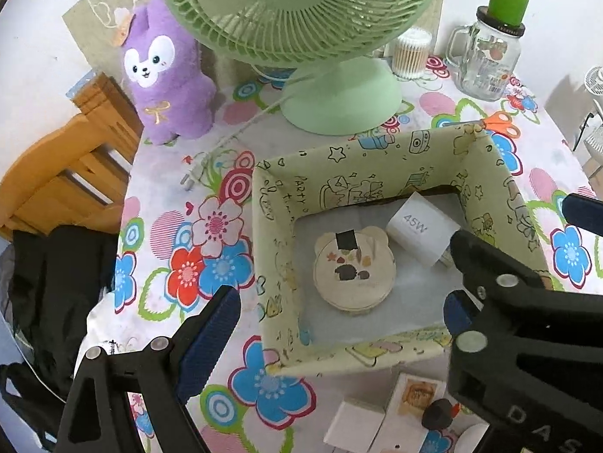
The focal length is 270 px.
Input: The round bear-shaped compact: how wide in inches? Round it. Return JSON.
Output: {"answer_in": 3}
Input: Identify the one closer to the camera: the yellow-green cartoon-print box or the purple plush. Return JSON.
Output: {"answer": "yellow-green cartoon-print box"}
